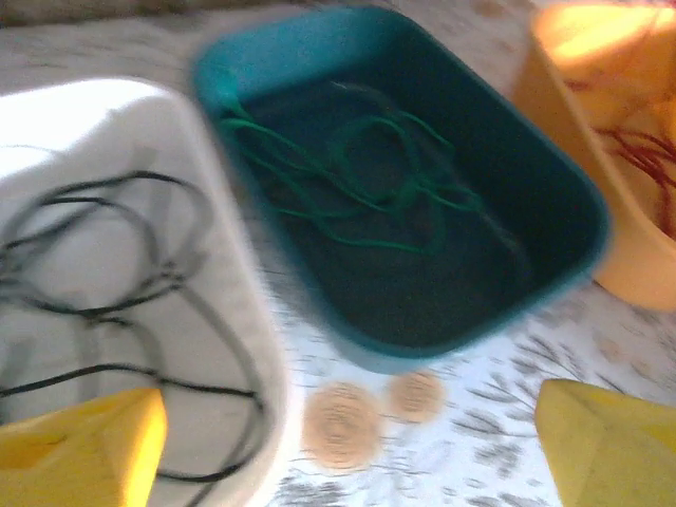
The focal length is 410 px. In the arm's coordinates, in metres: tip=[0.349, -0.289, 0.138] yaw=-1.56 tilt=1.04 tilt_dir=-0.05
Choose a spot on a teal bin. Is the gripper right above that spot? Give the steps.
Teal bin: at (576, 227)
Going straight down, the gripper lands at: (324, 467)
Gap right in the picture ~ 0.128 m
Gap up in the picture ~ 0.106 m
Picture right, in the arm's axes = (cos(yaw), sin(yaw)) = (cos(-1.56), sin(-1.56)) = (0.011, -1.000)
Picture up, in the arm's axes = (-sin(yaw), cos(yaw)) = (1.000, 0.011)
Move = gap right * picture right + gap up * picture up = 0.128 * (0.011, -1.000) + 0.106 * (1.000, 0.011) = (0.107, -0.127) m
Goal = tip + move = (0.349, -0.289) + (0.107, -0.127) = (0.456, -0.416) m
Distance to move = sqrt(0.107**2 + (-0.127)**2) = 0.166 m
Lined up (within 0.02 m)? 0.166 >= 0.02, so no
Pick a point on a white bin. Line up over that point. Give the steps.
White bin: at (63, 117)
Going straight down, the gripper lands at: (324, 467)
Gap right in the picture ~ -0.158 m
Gap up in the picture ~ 0.177 m
Picture right, in the arm's axes = (cos(yaw), sin(yaw)) = (cos(-1.56), sin(-1.56)) = (0.011, -1.000)
Picture up, in the arm's axes = (-sin(yaw), cos(yaw)) = (1.000, 0.011)
Move = gap right * picture right + gap up * picture up = -0.158 * (0.011, -1.000) + 0.177 * (1.000, 0.011) = (0.175, 0.160) m
Goal = tip + move = (0.349, -0.289) + (0.175, 0.160) = (0.524, -0.129) m
Distance to move = sqrt(0.175**2 + 0.160**2) = 0.237 m
Lined up to begin with (within 0.02 m)? 0.237 >= 0.02, so no
